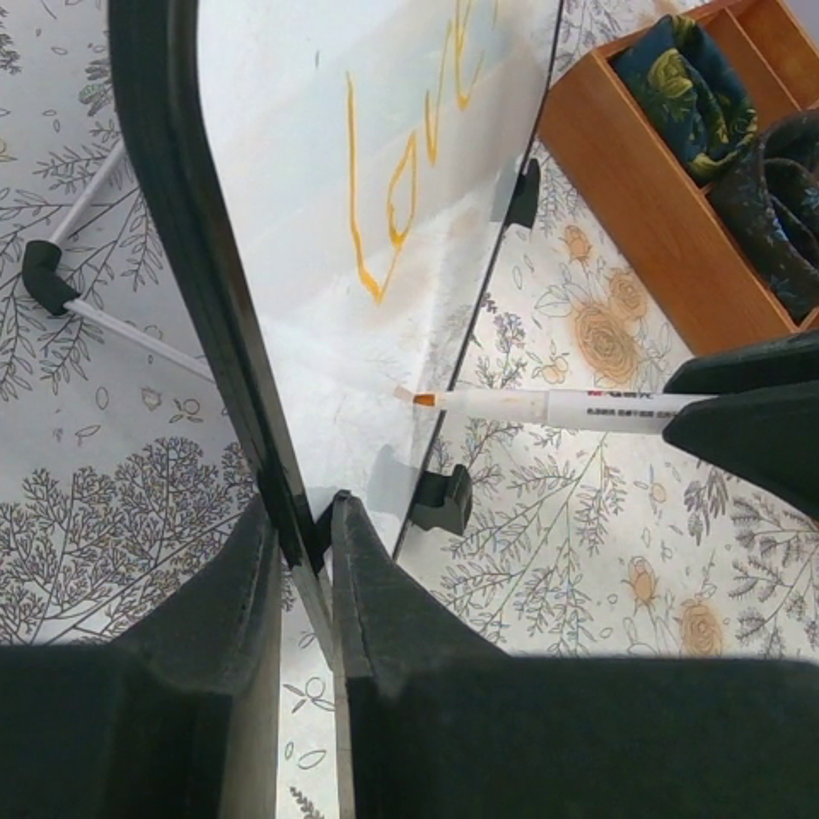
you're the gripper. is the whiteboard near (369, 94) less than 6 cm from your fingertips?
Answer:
no
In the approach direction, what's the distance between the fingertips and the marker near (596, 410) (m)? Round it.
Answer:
0.04 m
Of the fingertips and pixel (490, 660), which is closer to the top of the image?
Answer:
the fingertips
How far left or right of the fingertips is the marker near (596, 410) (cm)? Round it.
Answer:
right: 7 cm
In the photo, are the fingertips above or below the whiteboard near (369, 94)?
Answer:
below
